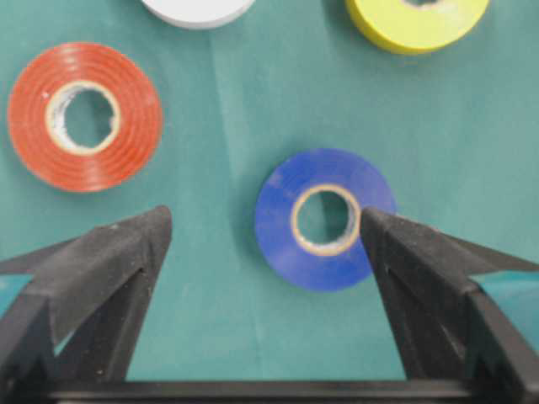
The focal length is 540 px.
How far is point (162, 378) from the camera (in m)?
0.298
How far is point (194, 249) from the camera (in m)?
0.294
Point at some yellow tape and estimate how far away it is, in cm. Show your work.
Pixel: (405, 29)
Opposite edges: (358, 27), (472, 27)
Span in pixels = 472 - 358 = 114 px
Physical span ≈ 5.8 cm
Depth = focal length * physical span / span in pixels = 540 * 5.8 / 114 = 27.5 cm
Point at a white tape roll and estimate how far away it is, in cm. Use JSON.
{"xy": [191, 14], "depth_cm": 26.9}
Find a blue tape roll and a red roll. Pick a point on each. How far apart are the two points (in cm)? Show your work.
Blue tape roll: at (330, 267), depth ≈ 27.8 cm
Red roll: at (70, 69), depth ≈ 26.7 cm
Offset in the image plane ≈ 16.5 cm
Depth offset = 27.8 - 26.7 = 1.1 cm
Total distance = sqrt(offset in the image plane^2 + depth offset^2) = sqrt(16.5^2 + 1.1^2) = 16.5 cm
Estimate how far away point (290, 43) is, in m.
0.290
